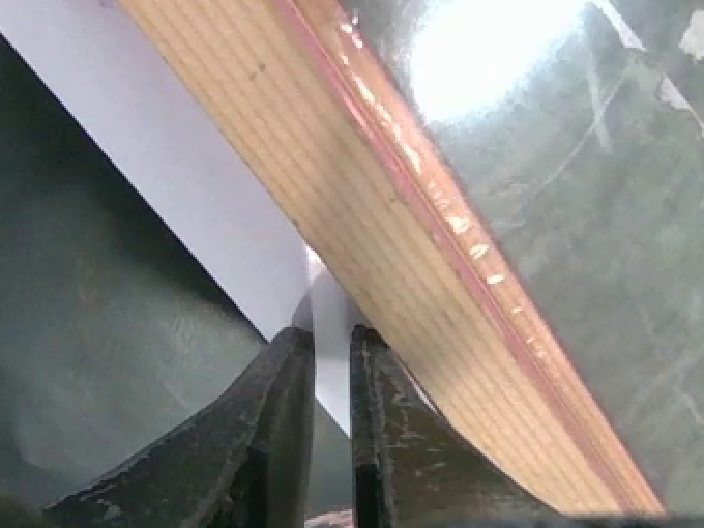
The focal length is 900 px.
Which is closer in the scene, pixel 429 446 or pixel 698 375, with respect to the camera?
pixel 429 446

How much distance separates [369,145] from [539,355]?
2.38 inches

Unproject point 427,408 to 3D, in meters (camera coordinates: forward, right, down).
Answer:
(0.105, 0.009, 0.017)

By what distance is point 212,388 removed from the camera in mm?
158

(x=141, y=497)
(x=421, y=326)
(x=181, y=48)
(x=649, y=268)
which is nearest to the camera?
(x=141, y=497)

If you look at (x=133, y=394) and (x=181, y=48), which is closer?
(x=181, y=48)

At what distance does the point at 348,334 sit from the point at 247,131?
0.159 ft

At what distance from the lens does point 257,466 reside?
88mm

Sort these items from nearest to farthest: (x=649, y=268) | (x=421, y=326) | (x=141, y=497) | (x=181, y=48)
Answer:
(x=141, y=497) < (x=181, y=48) < (x=421, y=326) < (x=649, y=268)

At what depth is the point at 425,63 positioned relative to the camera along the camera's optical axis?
12.9 centimetres

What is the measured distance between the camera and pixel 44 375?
15.2 cm

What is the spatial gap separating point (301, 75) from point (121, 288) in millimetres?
51

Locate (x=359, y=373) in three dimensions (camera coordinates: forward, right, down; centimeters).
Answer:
(12.0, 0.1, 1.5)

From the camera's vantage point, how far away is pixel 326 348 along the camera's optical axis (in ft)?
0.51

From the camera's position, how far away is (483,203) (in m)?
0.14

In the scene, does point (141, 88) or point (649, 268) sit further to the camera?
point (649, 268)

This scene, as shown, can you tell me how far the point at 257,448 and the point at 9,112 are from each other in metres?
0.07

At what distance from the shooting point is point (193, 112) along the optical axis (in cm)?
13.0

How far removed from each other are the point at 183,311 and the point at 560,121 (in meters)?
0.07

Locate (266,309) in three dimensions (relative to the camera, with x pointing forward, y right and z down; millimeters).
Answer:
(150, -14, 7)

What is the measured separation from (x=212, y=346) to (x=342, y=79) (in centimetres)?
5.4

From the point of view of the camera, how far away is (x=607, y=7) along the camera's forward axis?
0.418ft

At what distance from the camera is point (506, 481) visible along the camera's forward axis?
85mm
